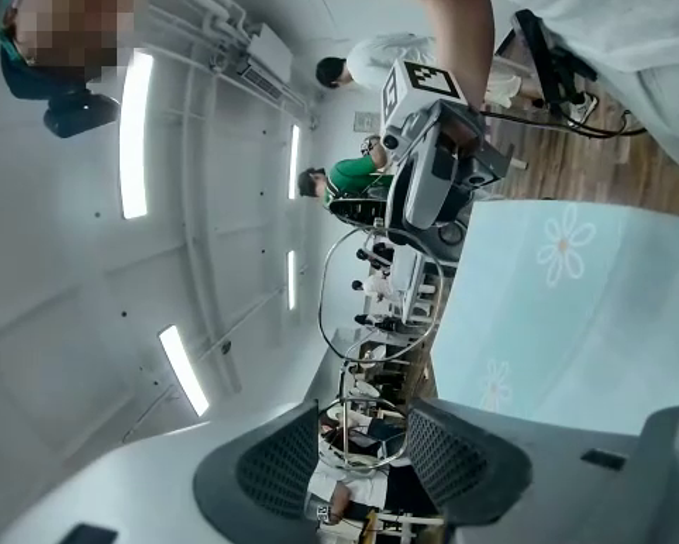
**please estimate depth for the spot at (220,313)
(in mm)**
About 3136mm.

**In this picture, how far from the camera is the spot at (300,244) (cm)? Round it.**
About 523cm.

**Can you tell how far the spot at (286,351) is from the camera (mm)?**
About 4574mm.

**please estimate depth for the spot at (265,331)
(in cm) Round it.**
About 434cm.

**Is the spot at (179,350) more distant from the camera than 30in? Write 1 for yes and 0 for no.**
1

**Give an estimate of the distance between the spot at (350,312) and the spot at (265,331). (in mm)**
About 2040mm.

